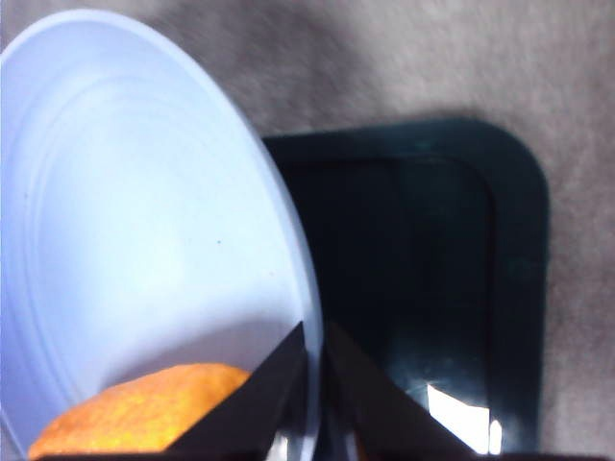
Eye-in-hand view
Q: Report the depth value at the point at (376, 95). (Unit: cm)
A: 14 centimetres.
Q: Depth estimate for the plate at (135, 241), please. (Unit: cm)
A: 17 centimetres.
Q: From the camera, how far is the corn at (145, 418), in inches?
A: 5 inches.
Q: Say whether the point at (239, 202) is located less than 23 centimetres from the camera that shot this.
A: Yes.
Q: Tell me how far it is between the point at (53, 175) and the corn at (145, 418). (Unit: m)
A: 0.12 metres.
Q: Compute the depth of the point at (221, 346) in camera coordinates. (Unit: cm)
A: 15 centimetres.
